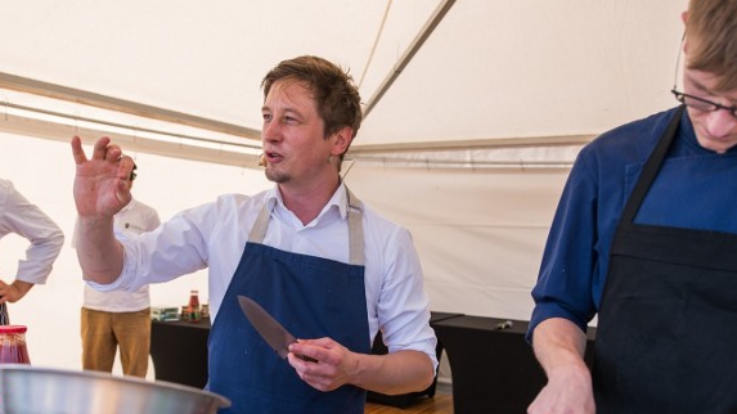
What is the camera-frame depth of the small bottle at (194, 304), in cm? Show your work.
Edges: (191, 290), (196, 322)
True size across the line of sight ≈ 31.9 cm
Apparent size = √((196 - 191)² + (322 - 290)²) = 32 px
Focal length ≈ 680 px
Distance = focal length × true size / apparent size = 680 × 31.9 / 32 = 677.9 cm
